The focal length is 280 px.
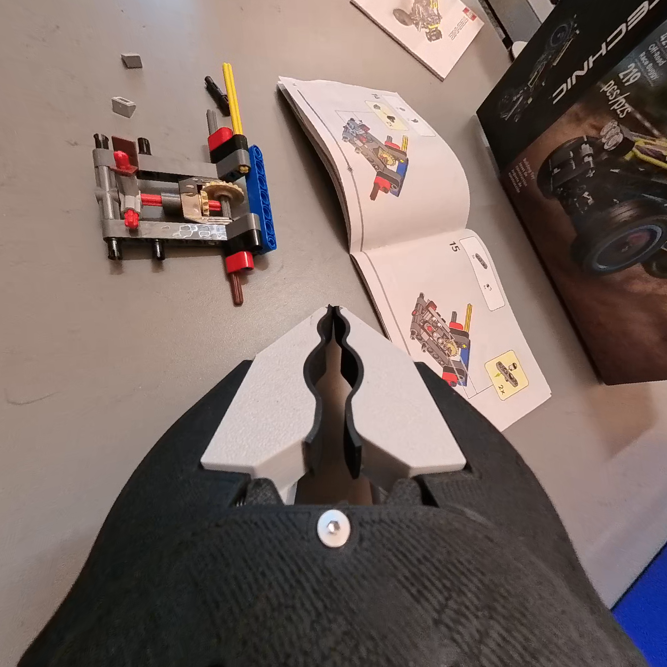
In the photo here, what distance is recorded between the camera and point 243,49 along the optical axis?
7.48 inches

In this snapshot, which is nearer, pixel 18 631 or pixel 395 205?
pixel 18 631

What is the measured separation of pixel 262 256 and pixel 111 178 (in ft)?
0.23

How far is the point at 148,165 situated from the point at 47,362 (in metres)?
0.10

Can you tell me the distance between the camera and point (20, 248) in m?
0.12

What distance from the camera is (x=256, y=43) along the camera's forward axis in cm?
19.5

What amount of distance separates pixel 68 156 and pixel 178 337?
104 millimetres

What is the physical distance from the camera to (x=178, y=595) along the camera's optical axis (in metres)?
0.04

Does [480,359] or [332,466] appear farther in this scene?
[480,359]

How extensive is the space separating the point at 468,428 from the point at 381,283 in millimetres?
112

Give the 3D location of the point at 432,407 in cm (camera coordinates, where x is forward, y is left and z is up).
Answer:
(7.8, -2.7, -2.1)

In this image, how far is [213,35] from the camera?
18.5cm

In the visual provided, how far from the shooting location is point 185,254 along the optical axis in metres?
0.14

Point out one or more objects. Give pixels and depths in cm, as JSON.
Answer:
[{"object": "open instruction booklet", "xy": [408, 223], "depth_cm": 18.4}, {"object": "part-built chassis", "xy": [180, 196], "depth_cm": 13.3}]

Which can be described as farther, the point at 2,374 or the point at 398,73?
the point at 398,73

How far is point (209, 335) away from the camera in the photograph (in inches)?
5.28

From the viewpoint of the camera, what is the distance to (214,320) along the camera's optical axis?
0.14 meters

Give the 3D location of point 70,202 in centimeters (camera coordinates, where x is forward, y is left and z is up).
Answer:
(13.0, 12.2, 6.1)
